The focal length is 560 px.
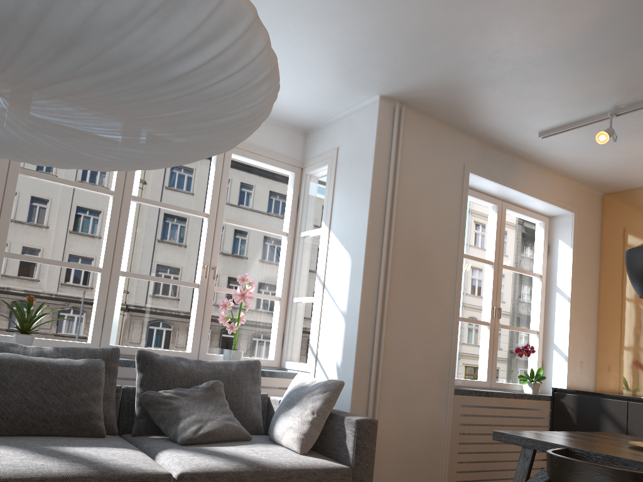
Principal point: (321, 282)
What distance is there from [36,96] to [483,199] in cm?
414

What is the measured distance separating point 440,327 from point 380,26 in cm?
210

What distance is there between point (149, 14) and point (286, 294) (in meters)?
3.54

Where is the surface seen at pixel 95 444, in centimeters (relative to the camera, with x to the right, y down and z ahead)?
(-106, 76, 261)

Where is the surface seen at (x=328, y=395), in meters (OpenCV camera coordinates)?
(0.04, 0.62, 3.07)

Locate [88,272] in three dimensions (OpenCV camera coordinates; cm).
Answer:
(-2234, -96, 5331)

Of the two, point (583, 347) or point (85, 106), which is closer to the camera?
point (85, 106)

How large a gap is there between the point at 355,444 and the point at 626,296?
3.47 meters

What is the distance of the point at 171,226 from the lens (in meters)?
53.1

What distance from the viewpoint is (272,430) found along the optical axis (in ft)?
10.4

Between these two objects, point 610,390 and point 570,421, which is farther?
point 610,390

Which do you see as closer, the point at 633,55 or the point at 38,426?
the point at 38,426

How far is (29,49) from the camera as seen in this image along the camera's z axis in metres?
1.02

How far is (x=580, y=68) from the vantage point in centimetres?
328

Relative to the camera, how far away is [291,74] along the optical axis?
3714mm

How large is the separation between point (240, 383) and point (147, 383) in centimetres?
58

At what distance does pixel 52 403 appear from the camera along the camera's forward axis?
8.87 feet

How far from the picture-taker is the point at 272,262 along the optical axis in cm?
5416

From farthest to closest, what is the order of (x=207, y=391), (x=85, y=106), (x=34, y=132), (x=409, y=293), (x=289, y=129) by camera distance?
(x=289, y=129) > (x=409, y=293) > (x=207, y=391) > (x=34, y=132) > (x=85, y=106)

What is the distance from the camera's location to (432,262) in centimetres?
409

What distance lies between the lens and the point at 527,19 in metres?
2.88

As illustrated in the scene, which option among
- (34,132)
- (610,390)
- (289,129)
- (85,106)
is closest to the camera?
(85,106)

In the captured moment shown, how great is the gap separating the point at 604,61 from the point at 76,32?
312 centimetres
